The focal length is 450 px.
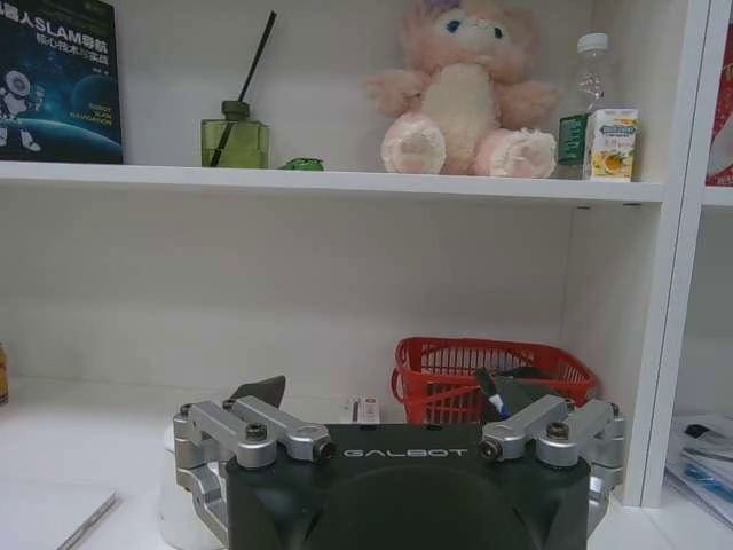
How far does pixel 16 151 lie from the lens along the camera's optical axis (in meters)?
0.576

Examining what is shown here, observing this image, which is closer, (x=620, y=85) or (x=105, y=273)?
(x=620, y=85)

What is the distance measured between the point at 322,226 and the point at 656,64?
46.8cm

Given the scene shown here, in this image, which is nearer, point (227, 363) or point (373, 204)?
point (373, 204)

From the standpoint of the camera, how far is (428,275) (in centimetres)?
71.1

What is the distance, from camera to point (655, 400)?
18.61 inches

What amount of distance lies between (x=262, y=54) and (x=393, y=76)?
9.45 inches

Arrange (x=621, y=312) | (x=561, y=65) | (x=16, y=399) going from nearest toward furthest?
1. (x=621, y=312)
2. (x=561, y=65)
3. (x=16, y=399)

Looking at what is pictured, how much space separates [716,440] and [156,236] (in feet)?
2.787

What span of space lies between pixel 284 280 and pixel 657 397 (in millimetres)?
524

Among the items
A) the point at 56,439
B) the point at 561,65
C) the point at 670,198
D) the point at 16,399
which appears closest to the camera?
the point at 670,198

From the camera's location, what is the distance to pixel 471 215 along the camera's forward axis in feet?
2.274

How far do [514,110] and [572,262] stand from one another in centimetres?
24.7

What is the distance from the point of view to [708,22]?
1.380ft

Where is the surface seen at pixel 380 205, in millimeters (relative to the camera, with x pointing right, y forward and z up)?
(20, 702, 119)

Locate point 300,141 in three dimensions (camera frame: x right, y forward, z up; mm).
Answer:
(-105, 701, 219)

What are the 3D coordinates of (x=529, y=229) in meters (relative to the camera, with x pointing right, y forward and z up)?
(0.248, 0.690, 0.080)

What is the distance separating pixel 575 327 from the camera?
2.152 feet

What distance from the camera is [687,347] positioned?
699 mm

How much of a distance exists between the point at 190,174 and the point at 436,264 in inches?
15.13

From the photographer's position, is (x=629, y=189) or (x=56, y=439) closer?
(x=629, y=189)

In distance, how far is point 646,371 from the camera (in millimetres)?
470

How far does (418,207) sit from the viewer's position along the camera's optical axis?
2.288 ft
